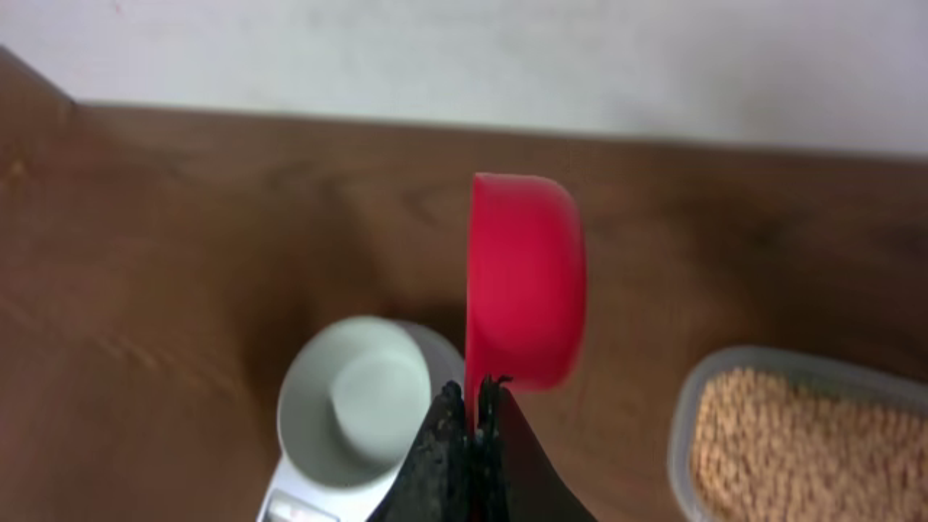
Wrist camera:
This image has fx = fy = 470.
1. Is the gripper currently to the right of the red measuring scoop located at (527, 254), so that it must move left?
no
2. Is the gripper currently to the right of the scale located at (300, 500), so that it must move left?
yes
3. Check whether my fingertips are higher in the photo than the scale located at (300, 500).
yes
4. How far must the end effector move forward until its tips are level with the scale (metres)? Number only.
0.19
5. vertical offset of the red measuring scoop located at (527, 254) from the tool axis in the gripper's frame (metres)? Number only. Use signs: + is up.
0.03
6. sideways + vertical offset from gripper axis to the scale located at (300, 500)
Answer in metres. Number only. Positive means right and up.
(-0.13, -0.26)
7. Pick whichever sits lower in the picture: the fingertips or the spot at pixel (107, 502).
the spot at pixel (107, 502)
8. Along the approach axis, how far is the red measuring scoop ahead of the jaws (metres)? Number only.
0.02
